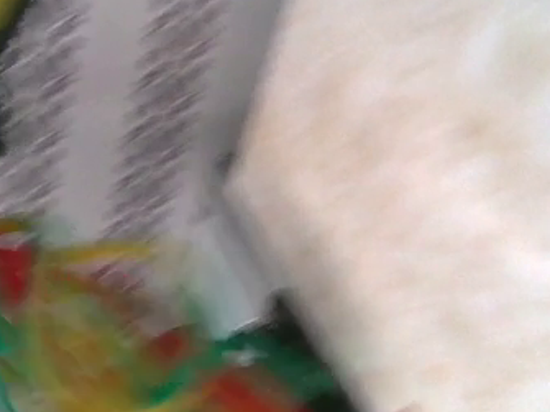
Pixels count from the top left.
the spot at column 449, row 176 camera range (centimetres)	39
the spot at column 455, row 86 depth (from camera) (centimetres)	39
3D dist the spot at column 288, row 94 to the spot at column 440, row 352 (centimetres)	27
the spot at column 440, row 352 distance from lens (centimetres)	39
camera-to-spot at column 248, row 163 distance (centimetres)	63
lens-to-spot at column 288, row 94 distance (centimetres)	57
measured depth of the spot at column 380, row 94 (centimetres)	46
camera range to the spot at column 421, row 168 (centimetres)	41
